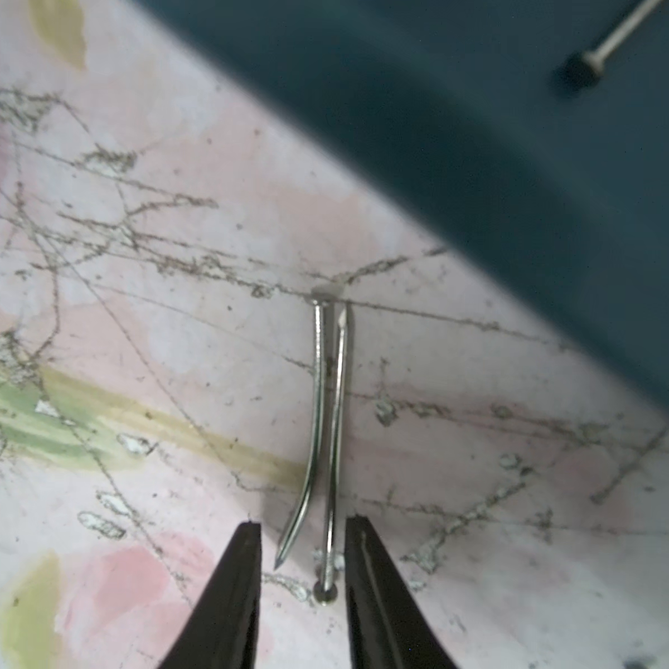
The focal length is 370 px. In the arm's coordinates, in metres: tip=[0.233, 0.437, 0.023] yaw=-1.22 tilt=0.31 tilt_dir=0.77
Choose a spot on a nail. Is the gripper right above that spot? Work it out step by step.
Nail: at (585, 68)
Going straight down, the gripper lands at: (305, 521)
Gap right in the image: about 0.052 m
Gap up in the image: about 0.097 m
Image right, in the arm's axes = (cos(yaw), sin(yaw)) = (cos(-1.22), sin(-1.22)) = (0.344, -0.939)
Image up, in the arm's axes = (-sin(yaw), cos(yaw)) = (0.939, 0.344)
Move = gap right * image right + gap up * image up = 0.052 * (0.344, -0.939) + 0.097 * (0.939, 0.344) = (0.109, -0.015) m
New position = tip + move = (0.233, 0.437) + (0.109, -0.015) = (0.342, 0.422) m
Length of the move = sqrt(0.109^2 + (-0.015)^2) = 0.110 m
Lined up (within 0.02 m)? 0.110 >= 0.02, so no
